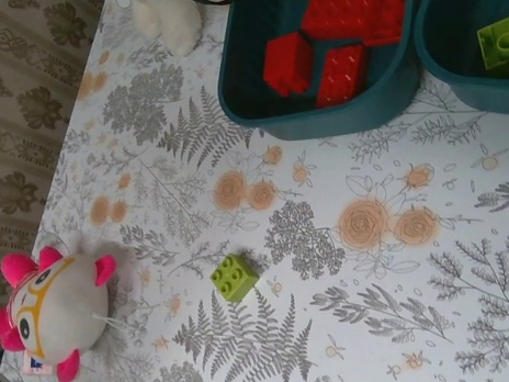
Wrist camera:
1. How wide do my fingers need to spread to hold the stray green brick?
3.8cm
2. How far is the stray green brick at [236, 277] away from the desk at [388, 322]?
13.6cm
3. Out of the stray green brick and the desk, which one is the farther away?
The stray green brick
